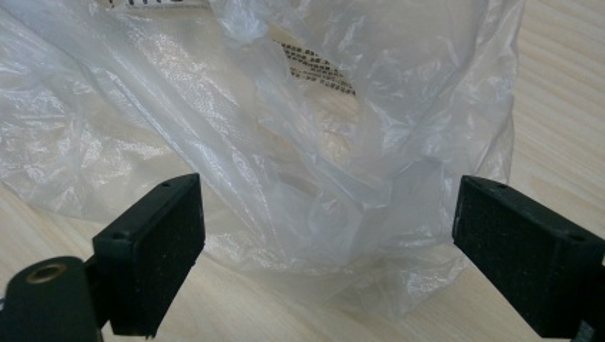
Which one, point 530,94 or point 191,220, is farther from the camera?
point 530,94

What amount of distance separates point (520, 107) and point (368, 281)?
5.64 inches

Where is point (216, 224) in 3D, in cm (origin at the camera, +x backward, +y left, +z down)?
(-19.5, 5.4, 3.4)

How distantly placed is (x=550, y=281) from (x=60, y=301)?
0.092m

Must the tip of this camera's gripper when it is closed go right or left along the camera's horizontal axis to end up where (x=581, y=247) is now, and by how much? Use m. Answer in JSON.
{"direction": "right", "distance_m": 0.045}

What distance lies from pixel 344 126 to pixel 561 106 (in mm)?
134

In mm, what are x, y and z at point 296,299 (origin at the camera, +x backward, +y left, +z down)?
(-182, 3, 76)

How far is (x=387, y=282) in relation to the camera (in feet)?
0.585

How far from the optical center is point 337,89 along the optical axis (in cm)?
20.7

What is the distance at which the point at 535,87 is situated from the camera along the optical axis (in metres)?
0.194

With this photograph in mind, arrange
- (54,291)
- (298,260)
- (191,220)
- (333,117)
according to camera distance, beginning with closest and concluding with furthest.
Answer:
(54,291), (191,220), (298,260), (333,117)

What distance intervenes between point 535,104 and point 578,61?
0.131ft

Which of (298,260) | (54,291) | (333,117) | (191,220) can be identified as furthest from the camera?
(333,117)

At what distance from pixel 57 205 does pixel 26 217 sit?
0.074 ft

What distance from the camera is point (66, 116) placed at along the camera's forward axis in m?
0.220

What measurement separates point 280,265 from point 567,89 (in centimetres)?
20.8

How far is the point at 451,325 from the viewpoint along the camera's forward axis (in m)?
0.171

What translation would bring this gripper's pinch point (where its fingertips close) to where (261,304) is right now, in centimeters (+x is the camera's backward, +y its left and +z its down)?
(-7.1, 3.3, 7.3)

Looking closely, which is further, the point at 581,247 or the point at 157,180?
the point at 157,180

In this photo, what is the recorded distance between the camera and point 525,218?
0.068 m

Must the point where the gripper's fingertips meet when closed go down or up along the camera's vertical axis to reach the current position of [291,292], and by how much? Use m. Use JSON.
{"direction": "down", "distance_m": 0.066}

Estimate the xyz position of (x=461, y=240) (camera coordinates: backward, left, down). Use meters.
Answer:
(-0.092, -0.048, 0.021)

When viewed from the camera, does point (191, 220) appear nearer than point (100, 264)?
No

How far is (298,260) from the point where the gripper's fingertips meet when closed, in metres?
0.084

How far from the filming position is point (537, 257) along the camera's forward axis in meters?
0.066

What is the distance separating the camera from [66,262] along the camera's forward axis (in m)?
0.061

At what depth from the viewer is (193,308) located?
0.610ft
